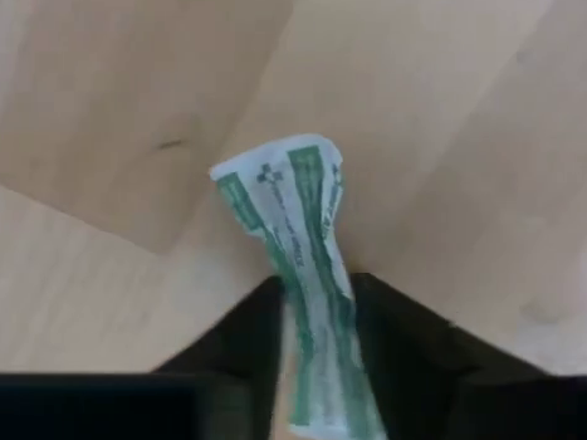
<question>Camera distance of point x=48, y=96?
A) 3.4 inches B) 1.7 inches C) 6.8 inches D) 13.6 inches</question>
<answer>A</answer>
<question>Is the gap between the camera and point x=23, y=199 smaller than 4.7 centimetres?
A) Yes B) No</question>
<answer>B</answer>
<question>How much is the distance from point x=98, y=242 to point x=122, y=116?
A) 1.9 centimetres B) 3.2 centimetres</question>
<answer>B</answer>
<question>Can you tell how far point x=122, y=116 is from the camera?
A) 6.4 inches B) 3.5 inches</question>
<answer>B</answer>
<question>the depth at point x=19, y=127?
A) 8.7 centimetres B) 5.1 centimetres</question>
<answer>A</answer>
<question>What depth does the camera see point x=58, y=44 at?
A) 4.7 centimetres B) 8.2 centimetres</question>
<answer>B</answer>
